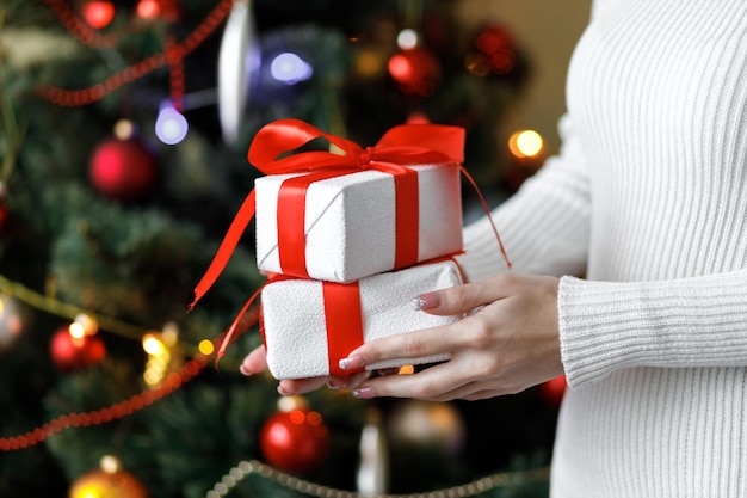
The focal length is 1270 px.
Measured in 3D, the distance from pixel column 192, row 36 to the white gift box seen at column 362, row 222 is 597 mm.
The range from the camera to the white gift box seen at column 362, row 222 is 820 mm.
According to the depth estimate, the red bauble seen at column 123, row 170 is 1329 mm from the camera.
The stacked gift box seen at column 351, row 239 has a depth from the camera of 813 mm.
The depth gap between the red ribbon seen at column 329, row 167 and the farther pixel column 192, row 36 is 484 mm.
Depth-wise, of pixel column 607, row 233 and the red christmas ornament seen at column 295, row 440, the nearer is pixel column 607, row 233.
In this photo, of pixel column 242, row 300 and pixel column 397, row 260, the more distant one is pixel column 242, row 300.
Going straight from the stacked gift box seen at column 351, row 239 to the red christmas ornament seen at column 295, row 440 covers 516 mm.
